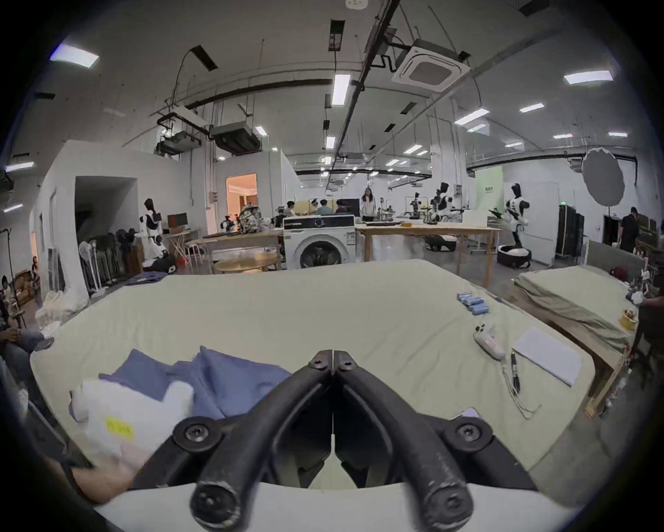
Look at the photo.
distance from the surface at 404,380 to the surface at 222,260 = 2.29 metres.
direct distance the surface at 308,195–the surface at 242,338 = 8.26 metres.
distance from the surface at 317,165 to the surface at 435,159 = 5.08 metres.
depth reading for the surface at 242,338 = 0.50 metres.
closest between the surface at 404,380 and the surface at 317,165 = The surface at 404,380.
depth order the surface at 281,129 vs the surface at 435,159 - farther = The surface at 281,129.
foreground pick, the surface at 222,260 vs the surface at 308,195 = The surface at 222,260.
